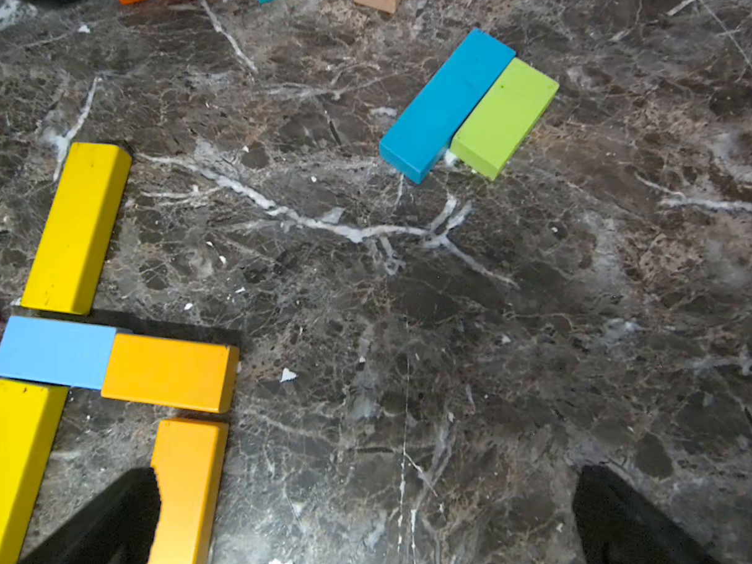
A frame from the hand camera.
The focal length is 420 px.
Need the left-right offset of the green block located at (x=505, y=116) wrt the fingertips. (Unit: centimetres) right 8 cm
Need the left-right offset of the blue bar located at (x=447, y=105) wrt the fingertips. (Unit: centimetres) right 5 cm
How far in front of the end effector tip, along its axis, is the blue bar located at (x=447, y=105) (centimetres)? 18 cm
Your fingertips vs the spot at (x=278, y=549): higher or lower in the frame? higher
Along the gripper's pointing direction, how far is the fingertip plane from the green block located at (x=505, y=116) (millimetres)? 174 mm
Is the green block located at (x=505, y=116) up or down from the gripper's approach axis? up
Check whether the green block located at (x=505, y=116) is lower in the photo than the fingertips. no
